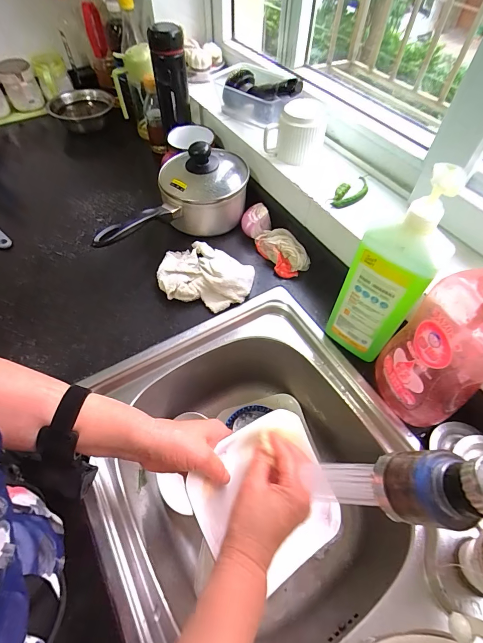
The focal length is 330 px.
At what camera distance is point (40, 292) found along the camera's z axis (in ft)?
1.809

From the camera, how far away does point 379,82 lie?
3.476 feet

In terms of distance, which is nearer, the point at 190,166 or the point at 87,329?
the point at 87,329

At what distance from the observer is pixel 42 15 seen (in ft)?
2.728

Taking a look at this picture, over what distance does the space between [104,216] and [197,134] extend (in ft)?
0.874

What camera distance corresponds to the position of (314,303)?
0.542 m

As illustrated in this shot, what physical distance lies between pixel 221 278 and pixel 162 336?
129 mm

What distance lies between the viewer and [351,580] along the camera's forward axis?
45.1 cm

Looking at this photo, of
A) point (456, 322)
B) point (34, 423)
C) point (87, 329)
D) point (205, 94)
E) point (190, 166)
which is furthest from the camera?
point (205, 94)

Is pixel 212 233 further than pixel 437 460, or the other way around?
pixel 212 233

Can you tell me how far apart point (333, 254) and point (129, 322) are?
347 mm

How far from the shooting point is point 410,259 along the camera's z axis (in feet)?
1.070

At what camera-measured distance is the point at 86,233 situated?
628 millimetres

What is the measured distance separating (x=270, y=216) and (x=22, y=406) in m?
0.476

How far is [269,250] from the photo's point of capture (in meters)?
0.583

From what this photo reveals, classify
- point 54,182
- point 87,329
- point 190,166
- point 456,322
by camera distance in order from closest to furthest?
point 456,322, point 87,329, point 190,166, point 54,182

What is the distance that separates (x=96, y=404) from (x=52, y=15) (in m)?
1.051

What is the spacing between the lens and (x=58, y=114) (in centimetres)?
83.5

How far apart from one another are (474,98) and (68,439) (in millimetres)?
593

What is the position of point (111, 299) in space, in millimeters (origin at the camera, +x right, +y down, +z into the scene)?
(-217, -37, 543)

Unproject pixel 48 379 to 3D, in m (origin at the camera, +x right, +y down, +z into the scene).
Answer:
(-0.194, 0.058, 0.328)

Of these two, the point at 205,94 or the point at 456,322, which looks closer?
the point at 456,322

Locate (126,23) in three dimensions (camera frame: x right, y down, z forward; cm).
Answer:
(-26.3, -68.0, 74.4)
